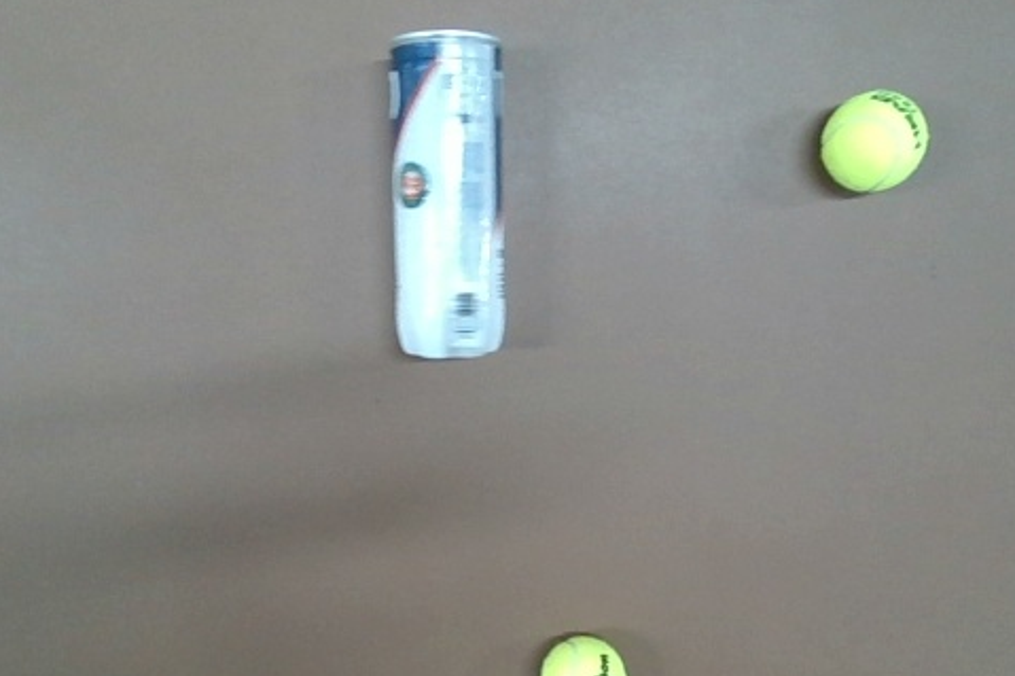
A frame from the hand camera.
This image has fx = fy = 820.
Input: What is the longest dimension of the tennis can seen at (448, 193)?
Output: About 21.1 centimeters
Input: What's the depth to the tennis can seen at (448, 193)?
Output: About 53.8 centimeters
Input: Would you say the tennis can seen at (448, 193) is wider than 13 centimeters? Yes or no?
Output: No
